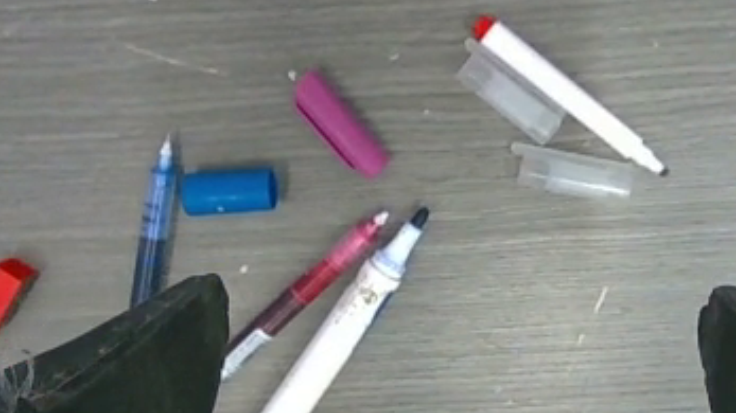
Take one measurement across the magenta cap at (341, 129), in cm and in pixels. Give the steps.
Physical span ≈ 4.2 cm
Endpoints: (298, 80), (379, 172)
Apparent span = √((379 − 298)² + (172 − 80)²) = 123 px
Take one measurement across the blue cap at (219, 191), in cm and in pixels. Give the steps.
Physical span ≈ 3.3 cm
Endpoints: (180, 194), (276, 189)
Apparent span = √((276 − 180)² + (194 − 189)²) = 96 px
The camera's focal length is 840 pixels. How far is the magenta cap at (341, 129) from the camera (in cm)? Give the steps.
Distance = focal length × physical span / apparent span = 840 × 4.2 / 123 = 28.7 cm
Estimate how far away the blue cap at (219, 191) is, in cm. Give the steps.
Distance = focal length × physical span / apparent span = 840 × 3.3 / 96 = 28.9 cm
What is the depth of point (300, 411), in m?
0.301
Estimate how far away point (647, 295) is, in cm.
30.6
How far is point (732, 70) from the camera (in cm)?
29.4
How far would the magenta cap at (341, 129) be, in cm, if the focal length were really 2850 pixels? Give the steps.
Distance = focal length × physical span / apparent span = 2850 × 4.2 / 123 = 97.3 cm
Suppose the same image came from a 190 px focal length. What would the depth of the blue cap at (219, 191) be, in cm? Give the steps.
Distance = focal length × physical span / apparent span = 190 × 3.3 / 96 = 6.5 cm
